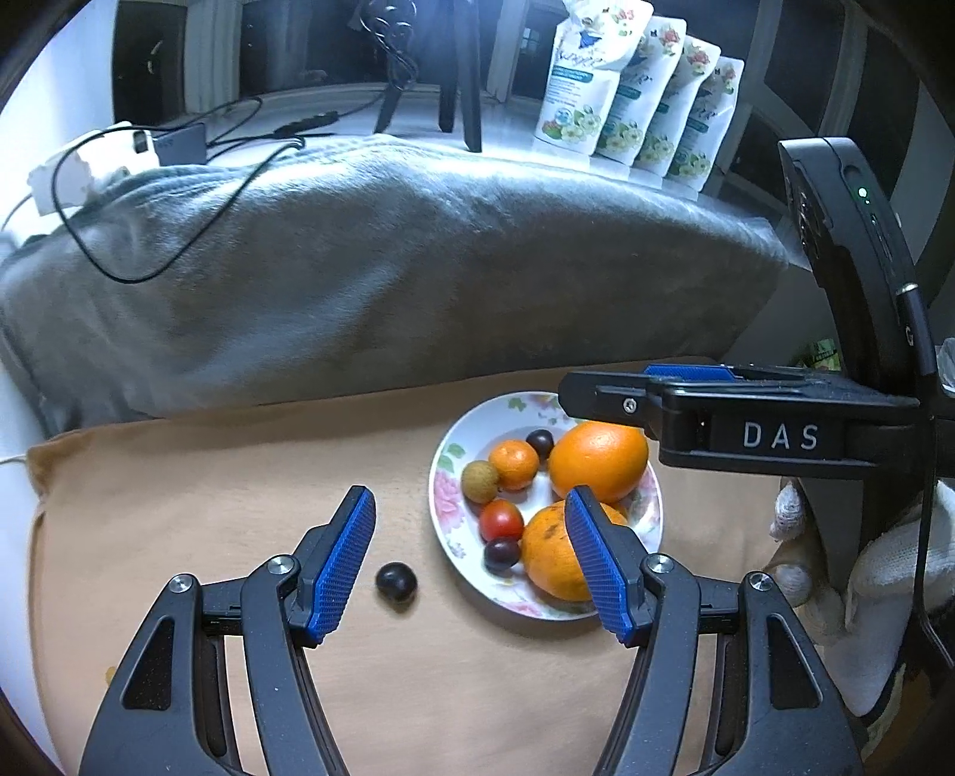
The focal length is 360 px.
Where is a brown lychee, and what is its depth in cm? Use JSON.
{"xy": [479, 481], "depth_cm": 24.1}
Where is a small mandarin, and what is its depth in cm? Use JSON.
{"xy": [514, 463], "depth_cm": 25.6}
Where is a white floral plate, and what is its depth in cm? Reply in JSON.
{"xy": [443, 478], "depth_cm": 24.8}
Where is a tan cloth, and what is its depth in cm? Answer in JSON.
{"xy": [209, 478], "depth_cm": 23.5}
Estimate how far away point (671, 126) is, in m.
0.312
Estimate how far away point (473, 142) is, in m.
0.248
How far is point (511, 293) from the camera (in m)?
0.253
